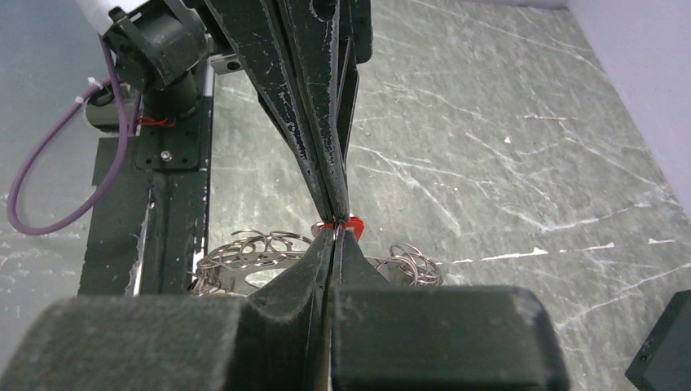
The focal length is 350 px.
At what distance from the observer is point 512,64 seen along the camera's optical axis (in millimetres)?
629

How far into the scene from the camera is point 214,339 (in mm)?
31

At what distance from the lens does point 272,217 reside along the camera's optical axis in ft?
1.397

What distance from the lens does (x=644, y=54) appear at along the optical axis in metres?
0.610

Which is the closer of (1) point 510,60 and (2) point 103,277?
(2) point 103,277

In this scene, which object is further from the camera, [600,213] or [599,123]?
[599,123]

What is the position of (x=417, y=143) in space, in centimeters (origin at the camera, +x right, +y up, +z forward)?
(9.5, 7.3, 51.3)

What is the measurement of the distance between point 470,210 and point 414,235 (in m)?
0.093

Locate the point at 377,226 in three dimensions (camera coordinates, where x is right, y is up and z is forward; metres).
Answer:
(0.032, -0.041, 0.446)

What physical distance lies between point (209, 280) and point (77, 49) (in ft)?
1.235

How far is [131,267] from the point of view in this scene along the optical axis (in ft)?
1.212

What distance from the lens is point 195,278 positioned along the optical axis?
1.246 feet

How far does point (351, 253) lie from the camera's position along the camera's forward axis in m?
0.111

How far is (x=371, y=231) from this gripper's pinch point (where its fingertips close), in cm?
29.5

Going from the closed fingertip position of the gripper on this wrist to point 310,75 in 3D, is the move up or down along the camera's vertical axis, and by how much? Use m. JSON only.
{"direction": "up", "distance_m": 0.059}

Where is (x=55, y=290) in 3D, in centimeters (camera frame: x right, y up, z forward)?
(-29.5, -9.6, 34.9)

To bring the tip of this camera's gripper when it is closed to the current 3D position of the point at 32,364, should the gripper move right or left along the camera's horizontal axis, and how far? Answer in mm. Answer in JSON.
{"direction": "left", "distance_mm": 22}

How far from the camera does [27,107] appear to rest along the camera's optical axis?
1.403 feet

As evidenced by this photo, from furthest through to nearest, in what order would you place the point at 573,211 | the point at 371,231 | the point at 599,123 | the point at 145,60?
1. the point at 599,123
2. the point at 573,211
3. the point at 371,231
4. the point at 145,60

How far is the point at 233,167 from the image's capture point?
445mm

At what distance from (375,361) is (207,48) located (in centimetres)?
42.4

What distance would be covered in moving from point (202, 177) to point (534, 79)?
570 mm

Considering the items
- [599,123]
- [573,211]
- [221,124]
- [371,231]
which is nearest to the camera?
[371,231]

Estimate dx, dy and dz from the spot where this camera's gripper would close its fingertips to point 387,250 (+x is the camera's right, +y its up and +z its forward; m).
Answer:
(0.049, -0.051, 0.285)

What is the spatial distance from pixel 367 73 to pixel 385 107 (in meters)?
0.068

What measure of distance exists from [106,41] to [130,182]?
0.494ft

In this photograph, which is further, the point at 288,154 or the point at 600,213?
the point at 600,213
